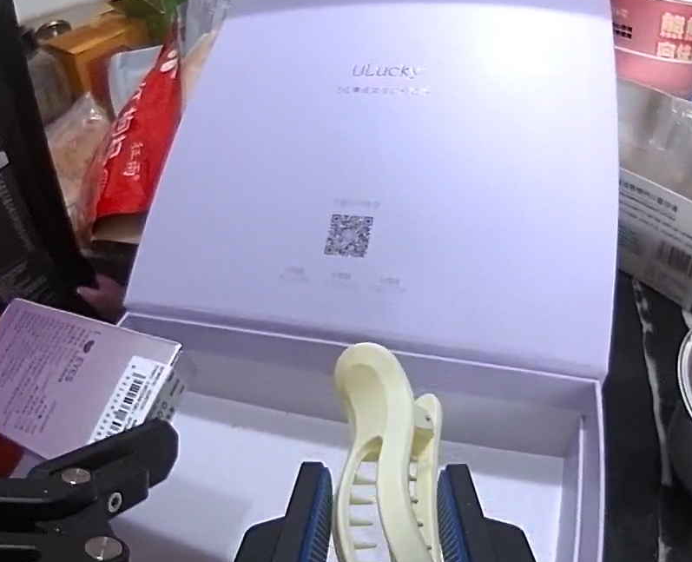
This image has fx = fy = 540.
Input: So how far is point (201, 398) from point (641, 492) in cm? Leave out the unit.
Output: 22.4
Input: Looking at this photo, what's the depth of point (7, 523) in cm? Leave out the unit.
Output: 8.5
Input: Which of the two, point (14, 308) or point (164, 373), is further from the camera?
Output: point (14, 308)
